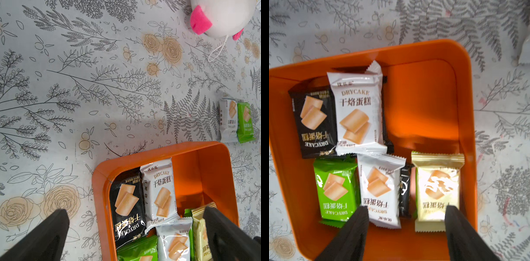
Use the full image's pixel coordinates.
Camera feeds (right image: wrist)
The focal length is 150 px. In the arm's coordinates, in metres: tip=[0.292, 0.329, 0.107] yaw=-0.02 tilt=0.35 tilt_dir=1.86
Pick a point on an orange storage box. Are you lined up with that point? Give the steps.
Orange storage box: at (425, 97)
Going straight down, the gripper lands at: (414, 172)
Error right in the picture ≈ 0.011 m
Error up in the picture ≈ 0.076 m
Picture right, in the arm's axes = (cos(yaw), sin(yaw)) = (cos(-0.02), sin(-0.02)) = (1.000, -0.020)
Picture up, in the arm's axes = (-sin(yaw), cos(yaw)) = (0.020, 1.000)
Move = error right × picture right + error up × picture up = 0.011 × (1.000, -0.020) + 0.076 × (0.020, 1.000) = (0.013, 0.076) m
Target = tip + move = (0.292, 0.329) + (0.013, 0.076) = (0.305, 0.405) m
Distance to move = √(0.013² + 0.076²) = 0.077 m
Lined up (within 0.02 m)? 0.077 ≥ 0.02, so no
